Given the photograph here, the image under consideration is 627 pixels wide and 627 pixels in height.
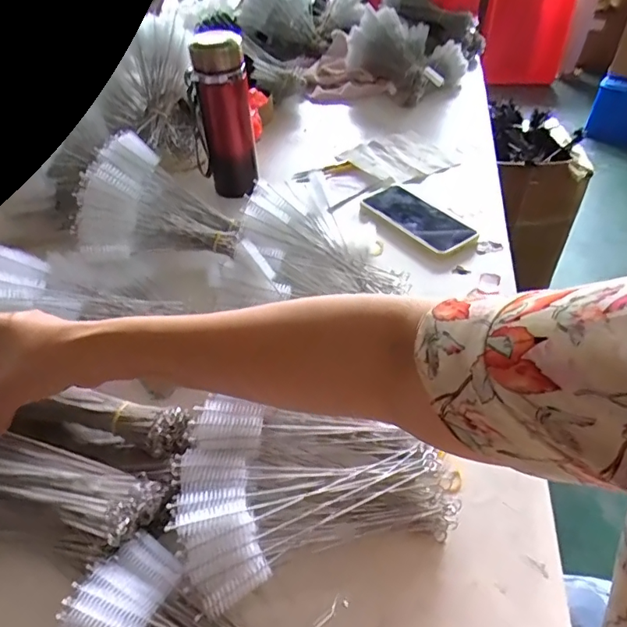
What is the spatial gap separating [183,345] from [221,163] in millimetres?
463

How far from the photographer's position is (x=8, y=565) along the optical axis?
0.364m

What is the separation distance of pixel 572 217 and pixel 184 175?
107.4cm

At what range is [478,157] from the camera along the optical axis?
30.59 inches

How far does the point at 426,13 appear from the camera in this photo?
39.76 inches

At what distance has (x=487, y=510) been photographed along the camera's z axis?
0.396 m

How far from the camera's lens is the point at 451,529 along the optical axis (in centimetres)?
37.7

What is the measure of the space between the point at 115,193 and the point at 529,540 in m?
0.523

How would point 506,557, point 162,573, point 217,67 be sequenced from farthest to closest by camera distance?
point 217,67 → point 506,557 → point 162,573

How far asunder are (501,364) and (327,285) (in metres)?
0.347

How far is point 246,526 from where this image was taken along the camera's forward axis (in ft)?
1.151

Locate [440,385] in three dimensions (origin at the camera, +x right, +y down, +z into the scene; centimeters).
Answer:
(6.9, 3.9, 26.8)

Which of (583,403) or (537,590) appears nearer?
(583,403)

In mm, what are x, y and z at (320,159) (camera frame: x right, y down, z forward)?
(13, -263, 836)

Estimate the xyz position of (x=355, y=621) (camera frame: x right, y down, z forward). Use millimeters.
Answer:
(30, 219, 349)

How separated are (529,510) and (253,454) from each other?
225 millimetres

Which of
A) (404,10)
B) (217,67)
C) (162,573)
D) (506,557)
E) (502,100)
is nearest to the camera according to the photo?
(162,573)

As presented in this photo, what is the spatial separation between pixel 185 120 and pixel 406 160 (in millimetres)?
356

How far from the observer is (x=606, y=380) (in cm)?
19.5

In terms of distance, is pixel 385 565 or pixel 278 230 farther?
pixel 278 230

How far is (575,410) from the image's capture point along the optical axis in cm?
21.3

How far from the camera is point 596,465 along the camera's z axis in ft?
0.729
